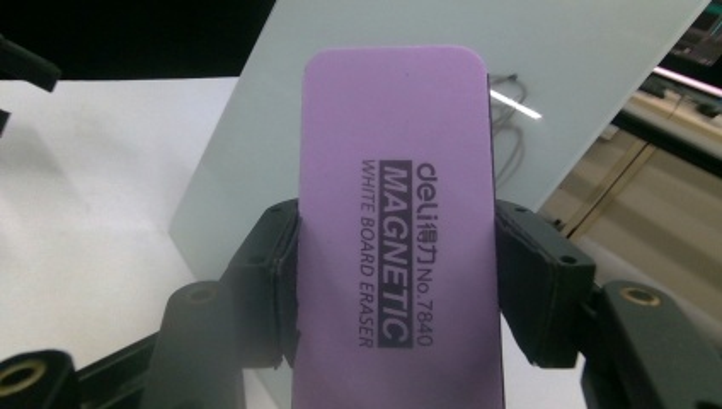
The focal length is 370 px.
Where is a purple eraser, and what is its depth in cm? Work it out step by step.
Position in the image: (399, 348)
Opposite edges: (302, 227), (492, 227)
Span in pixels = 492 - 302 = 190 px
Physical span ≈ 4.5 cm
Distance = focal length · physical span / span in pixels = 370 · 4.5 / 190 = 8.8 cm
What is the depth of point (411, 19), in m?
0.194
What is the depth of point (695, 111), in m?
1.267
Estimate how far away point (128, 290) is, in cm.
25.7
